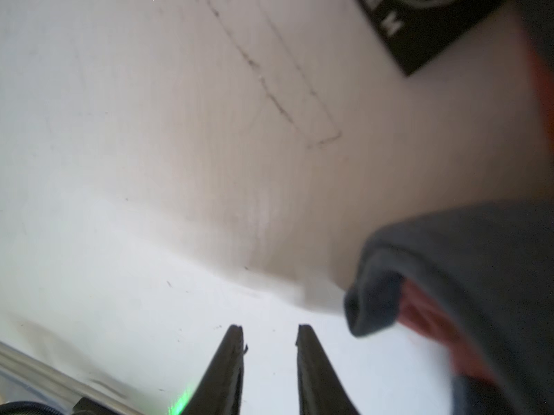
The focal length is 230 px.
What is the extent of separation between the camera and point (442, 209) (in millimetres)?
75

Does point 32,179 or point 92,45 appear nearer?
point 92,45

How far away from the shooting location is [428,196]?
0.244 ft

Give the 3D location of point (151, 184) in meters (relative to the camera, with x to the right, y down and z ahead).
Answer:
(-0.057, -0.010, 0.103)

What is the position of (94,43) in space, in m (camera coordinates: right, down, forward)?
(-0.068, -0.057, 0.083)

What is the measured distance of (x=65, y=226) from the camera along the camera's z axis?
0.441 ft

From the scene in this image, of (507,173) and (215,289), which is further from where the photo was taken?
(215,289)

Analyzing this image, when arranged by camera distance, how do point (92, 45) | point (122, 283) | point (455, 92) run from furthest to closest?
point (122, 283) > point (92, 45) > point (455, 92)

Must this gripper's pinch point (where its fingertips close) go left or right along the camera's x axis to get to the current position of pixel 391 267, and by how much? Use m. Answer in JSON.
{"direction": "right", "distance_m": 0.042}

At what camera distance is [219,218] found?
0.100 m

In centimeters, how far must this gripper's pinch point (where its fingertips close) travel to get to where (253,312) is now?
2.6

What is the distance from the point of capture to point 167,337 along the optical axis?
0.152 m

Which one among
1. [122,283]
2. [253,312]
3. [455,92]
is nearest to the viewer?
[455,92]

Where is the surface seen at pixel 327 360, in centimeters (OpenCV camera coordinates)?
(1.6, 4.5, 7.4)

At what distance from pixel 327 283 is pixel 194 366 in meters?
0.119

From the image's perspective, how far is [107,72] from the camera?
3.41 inches

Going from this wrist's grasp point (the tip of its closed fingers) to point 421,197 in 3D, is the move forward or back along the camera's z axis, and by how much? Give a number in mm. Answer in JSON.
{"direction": "back", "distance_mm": 19}

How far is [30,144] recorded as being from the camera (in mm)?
115

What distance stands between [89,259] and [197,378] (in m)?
0.104

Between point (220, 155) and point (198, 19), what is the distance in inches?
1.57

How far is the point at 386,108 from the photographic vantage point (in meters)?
0.068

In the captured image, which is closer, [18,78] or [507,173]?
[507,173]

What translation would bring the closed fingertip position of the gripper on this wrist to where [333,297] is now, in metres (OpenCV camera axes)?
(0.028, -0.014, 0.006)

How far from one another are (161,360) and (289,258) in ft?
0.462

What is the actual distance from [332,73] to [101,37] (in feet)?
0.274

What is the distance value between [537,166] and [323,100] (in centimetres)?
6.0

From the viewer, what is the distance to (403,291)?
8.4 cm
